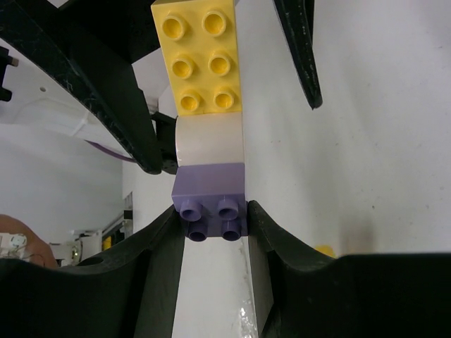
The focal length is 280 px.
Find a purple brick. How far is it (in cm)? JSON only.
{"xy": [208, 198], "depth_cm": 11.8}
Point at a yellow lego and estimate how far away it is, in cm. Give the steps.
Location: (196, 31)
Endpoints: (164, 58), (237, 53)
Apparent span = sqrt((237 - 164)^2 + (58 - 53)^2) = 73 px
True span: about 3.0 cm
Distance = focal length * true span / apparent span = 280 * 3.0 / 73 = 11.5 cm
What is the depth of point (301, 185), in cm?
36.5
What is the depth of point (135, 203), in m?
0.888
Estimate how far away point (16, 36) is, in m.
0.113
